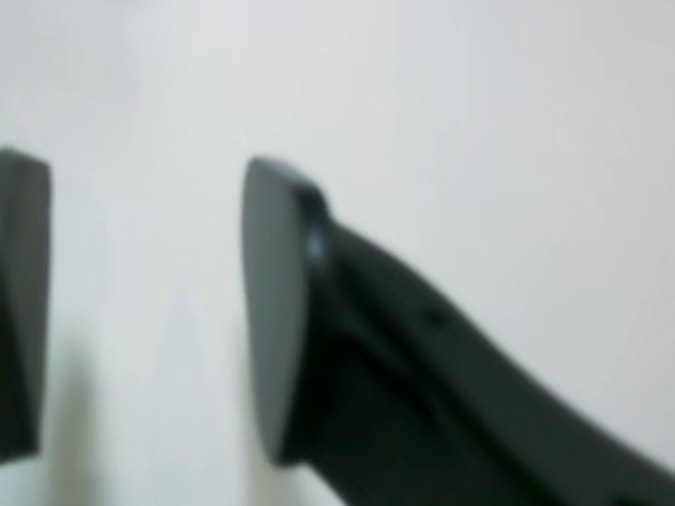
pixel (562,186) camera range: 16.5 cm.
camera range to pixel (336,121): 15.4 cm.
pixel (525,295) or pixel (468,391) nearer camera: Pixel (468,391).
pixel (395,469) vs pixel (257,438) farther: Pixel (257,438).
